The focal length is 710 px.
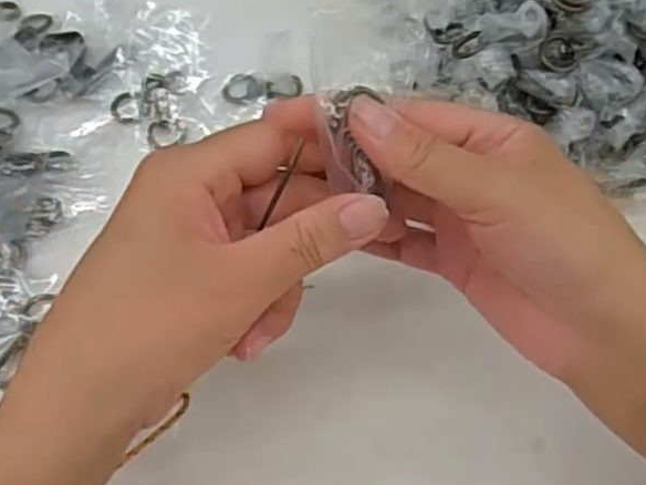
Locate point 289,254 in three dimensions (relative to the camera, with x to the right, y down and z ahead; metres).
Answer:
(-0.012, 0.005, 0.265)

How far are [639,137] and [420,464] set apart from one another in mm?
223

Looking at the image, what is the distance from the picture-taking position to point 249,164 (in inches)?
11.22

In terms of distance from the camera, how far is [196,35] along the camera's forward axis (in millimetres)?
460

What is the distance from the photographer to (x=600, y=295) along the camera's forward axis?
23.9 cm

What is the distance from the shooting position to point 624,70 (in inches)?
14.55

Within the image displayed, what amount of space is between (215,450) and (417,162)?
0.16m

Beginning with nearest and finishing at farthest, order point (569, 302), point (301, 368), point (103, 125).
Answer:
point (569, 302) < point (301, 368) < point (103, 125)

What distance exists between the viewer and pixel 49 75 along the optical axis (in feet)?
1.47

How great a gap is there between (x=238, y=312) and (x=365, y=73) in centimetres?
23.4

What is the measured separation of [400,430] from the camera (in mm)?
328

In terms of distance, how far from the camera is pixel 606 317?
0.24m

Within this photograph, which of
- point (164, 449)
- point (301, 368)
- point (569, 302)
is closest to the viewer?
point (569, 302)

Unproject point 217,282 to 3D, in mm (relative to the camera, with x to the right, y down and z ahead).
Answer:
(-37, 15, 256)

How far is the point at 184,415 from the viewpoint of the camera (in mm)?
325

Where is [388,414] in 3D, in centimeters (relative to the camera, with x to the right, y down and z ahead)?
(3.2, 8.2, 33.2)

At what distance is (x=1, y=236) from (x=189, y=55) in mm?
158

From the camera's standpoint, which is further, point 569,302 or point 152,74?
point 152,74

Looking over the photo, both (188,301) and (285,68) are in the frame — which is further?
(285,68)

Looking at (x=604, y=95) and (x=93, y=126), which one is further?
(x=93, y=126)

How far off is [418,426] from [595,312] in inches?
4.65

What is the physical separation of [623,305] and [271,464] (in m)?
0.17

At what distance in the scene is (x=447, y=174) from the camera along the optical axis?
26.4 cm
